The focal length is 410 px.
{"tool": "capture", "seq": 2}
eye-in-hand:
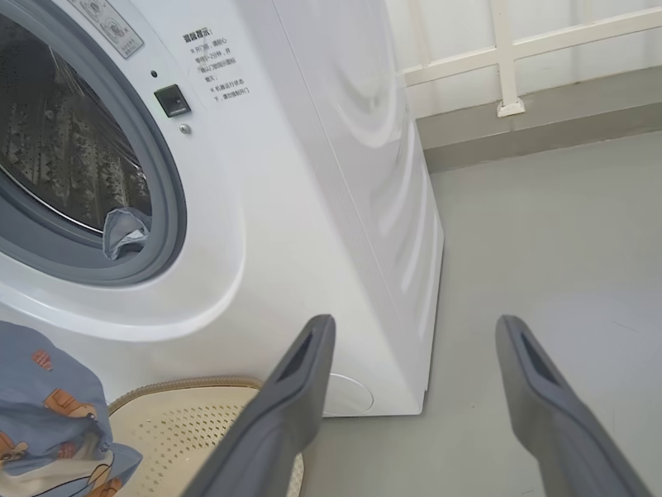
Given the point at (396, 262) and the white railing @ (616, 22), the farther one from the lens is the white railing @ (616, 22).
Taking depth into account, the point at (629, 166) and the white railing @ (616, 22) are 35 centimetres apart.
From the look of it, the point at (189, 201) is 40 centimetres from the camera.
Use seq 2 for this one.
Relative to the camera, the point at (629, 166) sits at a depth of 77 centimetres.
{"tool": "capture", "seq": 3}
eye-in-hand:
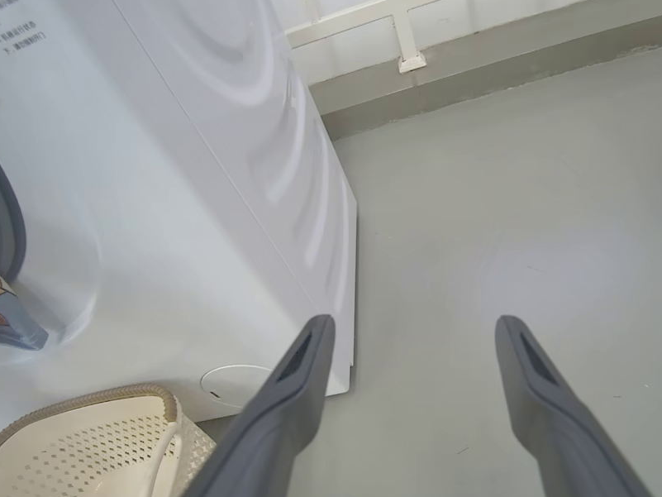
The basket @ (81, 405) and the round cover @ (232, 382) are 18 centimetres apart.
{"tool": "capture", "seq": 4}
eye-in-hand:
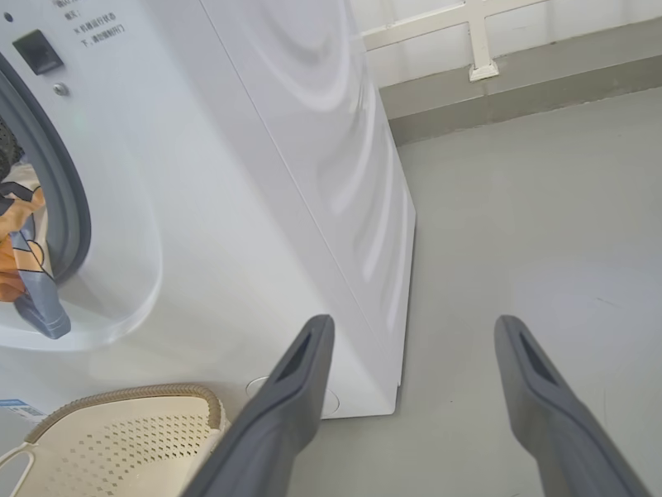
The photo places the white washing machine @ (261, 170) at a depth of 29 centimetres.
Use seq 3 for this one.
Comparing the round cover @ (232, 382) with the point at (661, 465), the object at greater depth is the round cover @ (232, 382).
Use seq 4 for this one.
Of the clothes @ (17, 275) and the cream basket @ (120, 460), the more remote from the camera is the cream basket.
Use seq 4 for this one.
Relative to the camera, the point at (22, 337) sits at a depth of 48 centimetres.
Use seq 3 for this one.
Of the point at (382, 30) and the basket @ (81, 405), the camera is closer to the basket @ (81, 405).
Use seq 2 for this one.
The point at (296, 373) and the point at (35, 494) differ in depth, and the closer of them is the point at (296, 373).
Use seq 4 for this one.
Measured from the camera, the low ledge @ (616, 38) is 86 centimetres away.
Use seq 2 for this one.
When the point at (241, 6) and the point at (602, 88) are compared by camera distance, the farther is the point at (602, 88).
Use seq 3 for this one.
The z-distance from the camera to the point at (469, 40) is 102 centimetres.
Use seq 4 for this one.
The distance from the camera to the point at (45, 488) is 50 centimetres.
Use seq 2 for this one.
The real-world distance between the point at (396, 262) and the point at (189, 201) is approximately 23 centimetres.
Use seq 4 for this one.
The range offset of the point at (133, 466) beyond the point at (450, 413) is 12 centimetres.
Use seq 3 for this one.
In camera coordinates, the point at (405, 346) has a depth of 52 centimetres.
